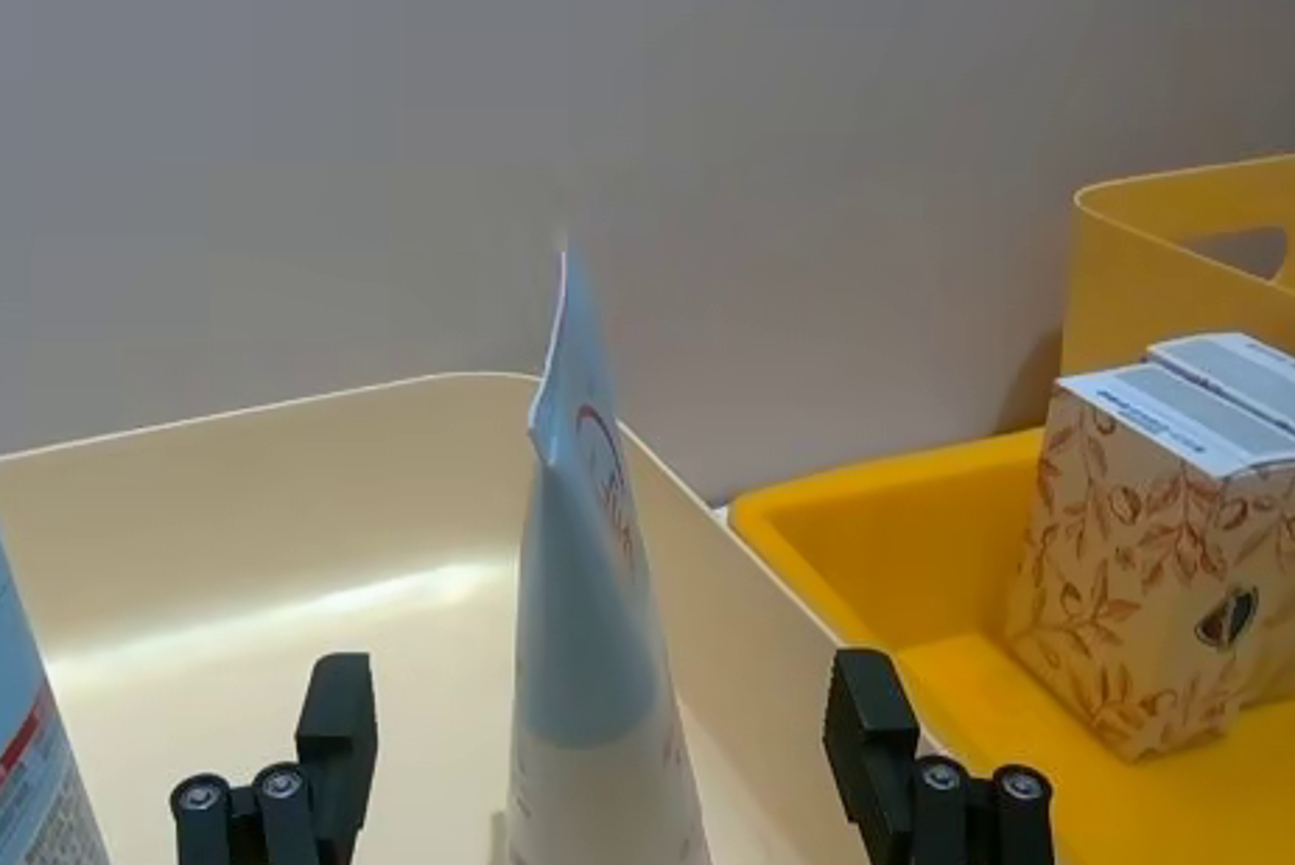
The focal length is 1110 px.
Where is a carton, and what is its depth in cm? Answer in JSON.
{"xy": [1162, 558], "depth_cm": 29.2}
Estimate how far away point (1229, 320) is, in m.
0.36
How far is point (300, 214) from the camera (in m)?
0.36
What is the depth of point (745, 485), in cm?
47.3
